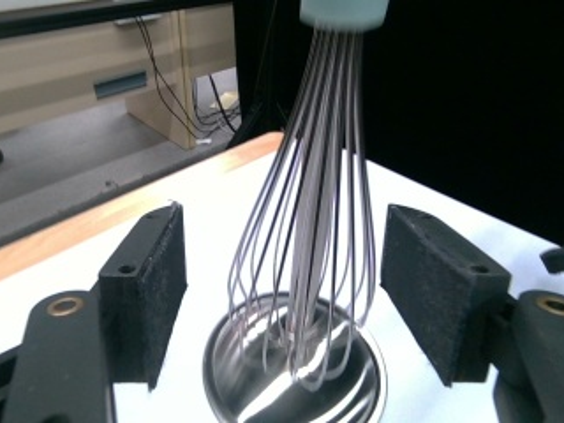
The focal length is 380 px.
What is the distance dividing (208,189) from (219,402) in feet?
0.94

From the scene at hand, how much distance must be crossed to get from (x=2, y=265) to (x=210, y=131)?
1.49 m

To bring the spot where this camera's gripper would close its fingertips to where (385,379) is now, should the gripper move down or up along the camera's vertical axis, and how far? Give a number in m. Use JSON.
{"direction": "down", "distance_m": 0.125}

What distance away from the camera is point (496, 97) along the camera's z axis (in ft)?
2.69

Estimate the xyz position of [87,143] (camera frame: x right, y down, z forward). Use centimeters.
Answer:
(-94.2, -32.9, 176.5)

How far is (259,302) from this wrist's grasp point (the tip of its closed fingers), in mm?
255

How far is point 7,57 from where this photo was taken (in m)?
1.08

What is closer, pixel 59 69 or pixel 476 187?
pixel 476 187

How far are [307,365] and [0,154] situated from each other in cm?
186.0

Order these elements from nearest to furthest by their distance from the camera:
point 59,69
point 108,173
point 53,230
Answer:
point 53,230 → point 59,69 → point 108,173

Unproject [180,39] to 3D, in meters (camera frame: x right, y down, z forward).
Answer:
(-0.394, -0.666, 1.448)

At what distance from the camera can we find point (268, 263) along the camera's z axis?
0.41 meters

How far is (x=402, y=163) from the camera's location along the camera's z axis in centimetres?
103.8

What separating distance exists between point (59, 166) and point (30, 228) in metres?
0.41

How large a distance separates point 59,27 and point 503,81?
39.19 inches

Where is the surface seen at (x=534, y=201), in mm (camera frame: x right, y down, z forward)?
(536, -21, 867)

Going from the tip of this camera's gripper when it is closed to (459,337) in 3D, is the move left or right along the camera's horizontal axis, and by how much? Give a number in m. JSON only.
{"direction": "right", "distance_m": 0.036}

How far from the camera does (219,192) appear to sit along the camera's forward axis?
0.50 m

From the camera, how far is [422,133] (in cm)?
95.8

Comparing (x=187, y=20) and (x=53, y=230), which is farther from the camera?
(x=187, y=20)

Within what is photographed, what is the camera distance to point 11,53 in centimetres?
108.6

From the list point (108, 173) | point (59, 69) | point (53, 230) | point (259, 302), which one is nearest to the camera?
point (259, 302)

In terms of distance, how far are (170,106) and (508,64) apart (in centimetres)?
123.7

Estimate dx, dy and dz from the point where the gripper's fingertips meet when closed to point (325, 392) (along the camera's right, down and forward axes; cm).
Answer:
(3.4, 13.0, 18.0)

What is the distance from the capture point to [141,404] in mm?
278

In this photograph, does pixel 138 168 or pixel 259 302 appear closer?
pixel 259 302

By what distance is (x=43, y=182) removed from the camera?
1.50m
